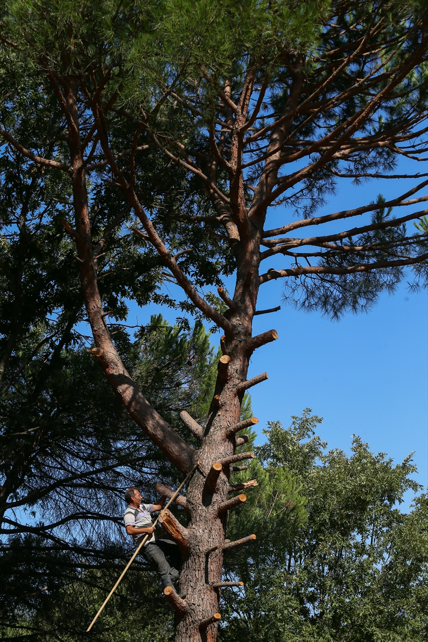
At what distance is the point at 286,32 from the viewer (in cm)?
482

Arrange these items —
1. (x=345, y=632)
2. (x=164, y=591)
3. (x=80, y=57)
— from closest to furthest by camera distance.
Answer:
(x=164, y=591), (x=80, y=57), (x=345, y=632)

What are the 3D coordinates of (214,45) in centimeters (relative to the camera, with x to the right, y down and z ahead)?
(1, -210, 474)

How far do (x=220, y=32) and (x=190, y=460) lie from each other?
3383 millimetres

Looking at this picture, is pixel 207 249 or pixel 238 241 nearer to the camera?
pixel 238 241

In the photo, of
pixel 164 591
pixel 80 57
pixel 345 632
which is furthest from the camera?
pixel 345 632

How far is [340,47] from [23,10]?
3.30 metres

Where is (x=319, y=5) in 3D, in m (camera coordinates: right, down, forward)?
(0.83, -2.49, 4.90)

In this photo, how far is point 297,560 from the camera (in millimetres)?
13312

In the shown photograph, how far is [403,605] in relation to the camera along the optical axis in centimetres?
1195

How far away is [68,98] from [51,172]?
1608 mm

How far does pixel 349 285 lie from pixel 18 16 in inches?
181

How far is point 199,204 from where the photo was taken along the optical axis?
8062 mm

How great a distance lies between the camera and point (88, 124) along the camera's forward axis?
768 centimetres

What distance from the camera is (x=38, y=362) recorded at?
24.0 ft

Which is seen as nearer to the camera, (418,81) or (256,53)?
(256,53)

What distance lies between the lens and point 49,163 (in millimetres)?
5938

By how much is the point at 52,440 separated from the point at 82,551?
4.16 feet

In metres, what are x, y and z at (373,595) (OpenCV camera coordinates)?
(3.09, 5.33, 12.08)

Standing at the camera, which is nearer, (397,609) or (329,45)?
(329,45)

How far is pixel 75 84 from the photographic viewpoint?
669 centimetres

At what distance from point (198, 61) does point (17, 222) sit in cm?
360

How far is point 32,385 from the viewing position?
7281mm
